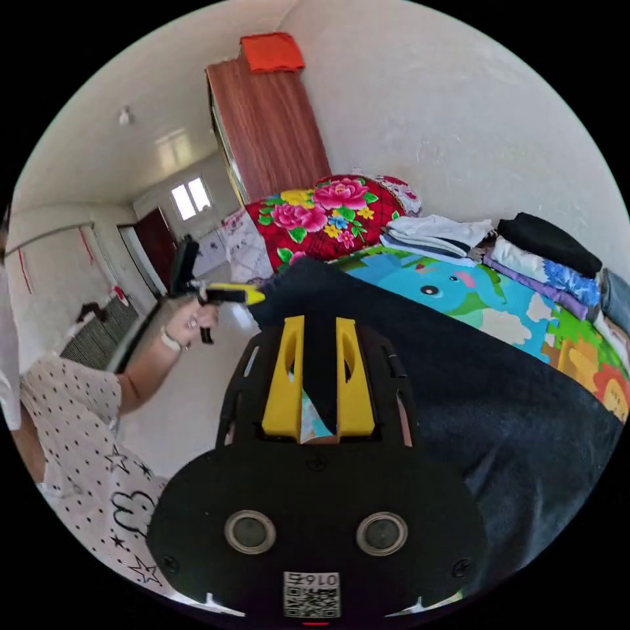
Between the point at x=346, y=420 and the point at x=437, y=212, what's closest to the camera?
the point at x=346, y=420
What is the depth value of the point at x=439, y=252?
63.8 centimetres
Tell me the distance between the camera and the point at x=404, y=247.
78.4 centimetres
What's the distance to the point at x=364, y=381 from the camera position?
7.5 centimetres
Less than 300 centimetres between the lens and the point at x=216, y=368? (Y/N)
Y
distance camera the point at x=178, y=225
407.5 centimetres
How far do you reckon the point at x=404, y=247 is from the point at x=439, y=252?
18.5 centimetres
